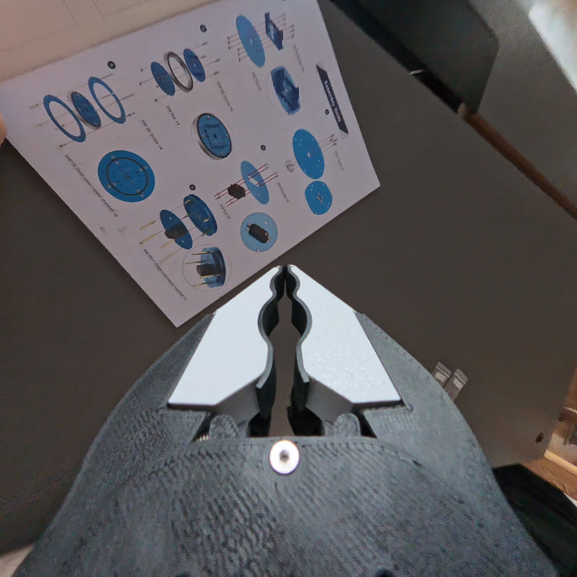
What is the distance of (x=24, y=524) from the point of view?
21.5 cm

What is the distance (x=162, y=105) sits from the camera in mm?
200

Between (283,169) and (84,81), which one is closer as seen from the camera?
(84,81)

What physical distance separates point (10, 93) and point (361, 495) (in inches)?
11.50

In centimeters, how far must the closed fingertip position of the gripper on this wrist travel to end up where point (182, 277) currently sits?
12.7

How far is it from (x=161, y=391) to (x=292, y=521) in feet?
0.149

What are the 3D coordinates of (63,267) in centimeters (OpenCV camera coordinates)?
(-18.1, -1.7, 19.5)

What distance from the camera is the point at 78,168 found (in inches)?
7.36

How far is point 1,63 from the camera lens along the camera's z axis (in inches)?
6.30

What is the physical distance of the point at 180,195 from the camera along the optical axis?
0.219 meters

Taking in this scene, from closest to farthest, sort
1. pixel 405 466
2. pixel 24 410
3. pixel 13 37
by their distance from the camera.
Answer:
1. pixel 405 466
2. pixel 13 37
3. pixel 24 410

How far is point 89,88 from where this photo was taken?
0.181 meters

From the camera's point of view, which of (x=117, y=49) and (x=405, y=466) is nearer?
(x=405, y=466)

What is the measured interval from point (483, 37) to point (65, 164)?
20.13 inches

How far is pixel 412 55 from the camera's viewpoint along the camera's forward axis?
0.286m

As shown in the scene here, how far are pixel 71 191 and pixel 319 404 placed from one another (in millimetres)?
239

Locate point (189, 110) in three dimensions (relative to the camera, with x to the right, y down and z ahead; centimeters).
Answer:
(-8.5, -15.3, 20.8)

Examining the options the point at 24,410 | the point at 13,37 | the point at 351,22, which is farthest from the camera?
the point at 351,22

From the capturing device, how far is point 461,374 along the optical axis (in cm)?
44.7

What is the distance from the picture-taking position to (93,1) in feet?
0.552

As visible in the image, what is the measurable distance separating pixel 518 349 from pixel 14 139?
2.632ft

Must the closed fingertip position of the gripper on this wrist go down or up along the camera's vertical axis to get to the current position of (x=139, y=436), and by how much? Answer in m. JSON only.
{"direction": "down", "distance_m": 0.048}

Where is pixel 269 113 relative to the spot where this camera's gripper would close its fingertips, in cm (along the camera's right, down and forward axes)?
(-1.7, -15.6, 8.1)

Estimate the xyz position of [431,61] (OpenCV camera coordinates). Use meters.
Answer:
(0.176, -0.278, 0.297)

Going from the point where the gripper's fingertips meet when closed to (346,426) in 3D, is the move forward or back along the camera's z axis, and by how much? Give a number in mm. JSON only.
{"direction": "back", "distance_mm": 95}

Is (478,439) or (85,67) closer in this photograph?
(85,67)

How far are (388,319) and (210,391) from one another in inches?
12.94
